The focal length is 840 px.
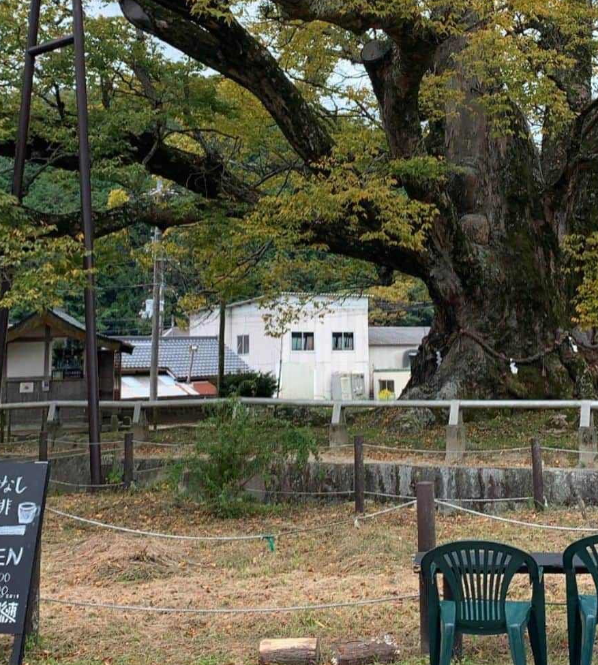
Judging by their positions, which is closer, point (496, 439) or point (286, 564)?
point (286, 564)

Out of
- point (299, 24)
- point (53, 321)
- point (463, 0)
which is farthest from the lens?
point (53, 321)

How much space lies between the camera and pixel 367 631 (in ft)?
21.4

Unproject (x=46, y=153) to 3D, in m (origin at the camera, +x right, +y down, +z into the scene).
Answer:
(-5.06, -3.58, 17.00)

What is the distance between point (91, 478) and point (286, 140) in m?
7.89

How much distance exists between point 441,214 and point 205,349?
3121 cm

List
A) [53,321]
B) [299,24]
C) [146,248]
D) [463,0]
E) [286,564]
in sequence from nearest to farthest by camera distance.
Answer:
1. [286,564]
2. [463,0]
3. [299,24]
4. [146,248]
5. [53,321]

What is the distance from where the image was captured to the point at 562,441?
14216 mm

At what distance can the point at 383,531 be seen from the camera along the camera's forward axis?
10.8 meters

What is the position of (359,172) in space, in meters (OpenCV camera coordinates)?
(1.11, -2.93, 15.47)

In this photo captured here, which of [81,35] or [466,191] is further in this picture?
[466,191]

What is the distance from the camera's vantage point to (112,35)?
51.9ft

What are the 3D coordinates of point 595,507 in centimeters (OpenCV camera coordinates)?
(400, 236, 1129)

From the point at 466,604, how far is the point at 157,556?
5.28 m

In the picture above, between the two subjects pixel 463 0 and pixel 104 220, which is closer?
pixel 463 0

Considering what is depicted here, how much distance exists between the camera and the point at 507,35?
47.6 feet

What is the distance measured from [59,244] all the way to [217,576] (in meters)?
6.22

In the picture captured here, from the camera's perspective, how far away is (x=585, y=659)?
4.63 m

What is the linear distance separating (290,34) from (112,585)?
12511 mm

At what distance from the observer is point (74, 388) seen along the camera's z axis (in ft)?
84.5

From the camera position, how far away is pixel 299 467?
12804 mm

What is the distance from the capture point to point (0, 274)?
44.5 feet

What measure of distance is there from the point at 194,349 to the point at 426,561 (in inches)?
1522
